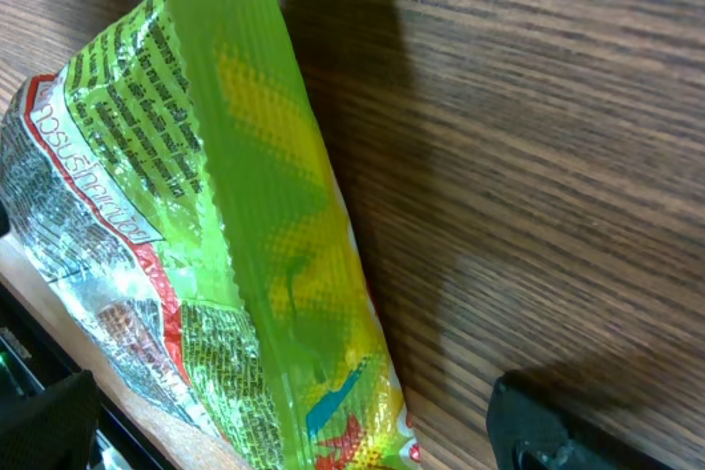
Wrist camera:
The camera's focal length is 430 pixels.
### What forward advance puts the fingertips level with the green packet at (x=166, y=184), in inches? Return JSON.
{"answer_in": 0.4}

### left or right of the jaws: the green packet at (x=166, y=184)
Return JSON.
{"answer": "left"}

